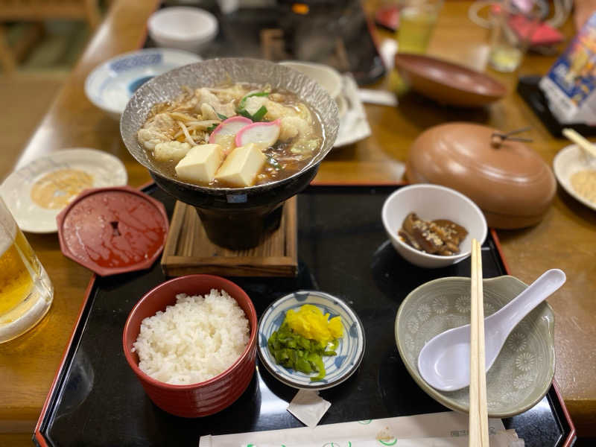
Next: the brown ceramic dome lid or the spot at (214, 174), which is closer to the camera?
the spot at (214, 174)

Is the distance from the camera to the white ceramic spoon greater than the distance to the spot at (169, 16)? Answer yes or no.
no

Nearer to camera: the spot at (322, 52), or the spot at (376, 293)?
the spot at (376, 293)

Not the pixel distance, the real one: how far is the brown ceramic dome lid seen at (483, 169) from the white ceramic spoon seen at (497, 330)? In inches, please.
7.4 inches

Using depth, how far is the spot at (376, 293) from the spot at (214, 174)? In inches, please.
8.0 inches

